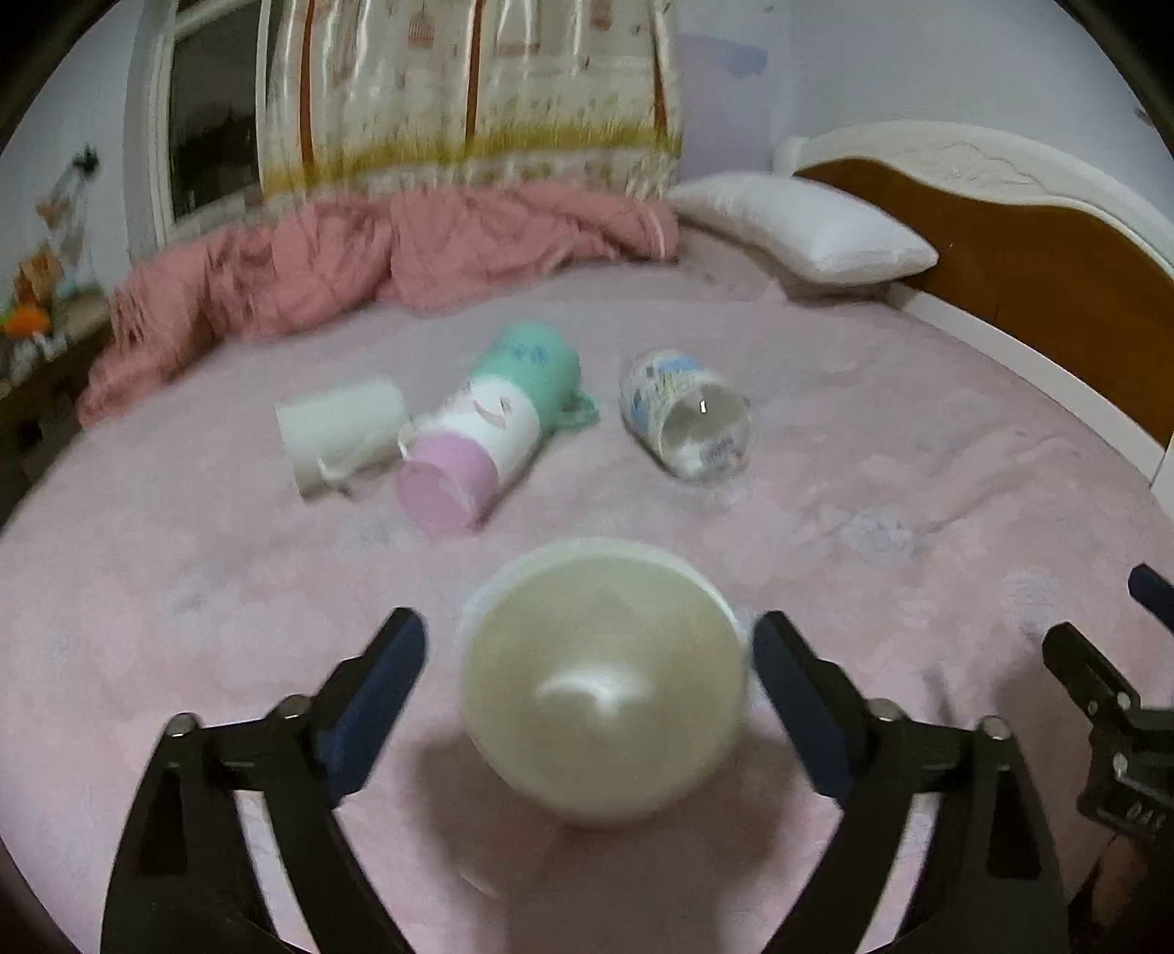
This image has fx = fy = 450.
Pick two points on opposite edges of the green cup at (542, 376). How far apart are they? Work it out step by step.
True size ≈ 12.0 cm
Opposite edges: (496, 340), (598, 419)
Size in the image = √((598 − 496)² + (419 − 340)²) = 129 px
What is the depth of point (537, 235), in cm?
93.7
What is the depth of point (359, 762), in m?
0.066
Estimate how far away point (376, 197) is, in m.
0.932
